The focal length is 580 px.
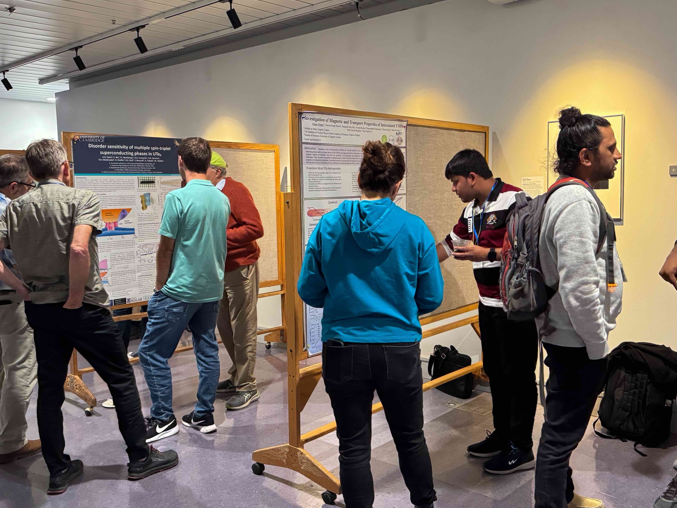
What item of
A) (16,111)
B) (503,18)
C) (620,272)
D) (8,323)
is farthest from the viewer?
(16,111)

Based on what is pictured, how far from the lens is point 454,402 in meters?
3.94

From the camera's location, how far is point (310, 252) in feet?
6.93

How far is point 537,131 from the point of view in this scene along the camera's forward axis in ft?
13.1

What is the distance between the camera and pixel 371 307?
6.55 feet

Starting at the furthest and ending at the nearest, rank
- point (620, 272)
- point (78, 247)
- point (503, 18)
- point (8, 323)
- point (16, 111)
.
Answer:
point (16, 111) → point (503, 18) → point (8, 323) → point (78, 247) → point (620, 272)

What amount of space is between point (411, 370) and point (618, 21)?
2.83 meters

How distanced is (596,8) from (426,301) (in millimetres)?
2650

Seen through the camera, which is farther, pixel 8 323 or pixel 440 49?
pixel 440 49

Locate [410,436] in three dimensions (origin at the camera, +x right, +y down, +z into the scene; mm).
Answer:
(265, 672, 2130)

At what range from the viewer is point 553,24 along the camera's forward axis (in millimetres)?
3826

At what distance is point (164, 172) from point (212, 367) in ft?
5.01

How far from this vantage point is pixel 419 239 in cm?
205

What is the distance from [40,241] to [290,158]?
118 centimetres

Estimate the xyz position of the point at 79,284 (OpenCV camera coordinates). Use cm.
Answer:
(-114, 13, 260)

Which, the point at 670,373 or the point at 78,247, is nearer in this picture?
the point at 78,247

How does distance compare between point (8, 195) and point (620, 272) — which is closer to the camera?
point (620, 272)

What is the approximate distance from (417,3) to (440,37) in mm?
396

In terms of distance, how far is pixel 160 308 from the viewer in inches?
127

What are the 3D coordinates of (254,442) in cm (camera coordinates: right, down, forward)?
(-48, 108, 334)

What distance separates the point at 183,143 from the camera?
3.26 m

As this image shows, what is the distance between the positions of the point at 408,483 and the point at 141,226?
2.75 m

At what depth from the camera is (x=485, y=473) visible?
2.91m
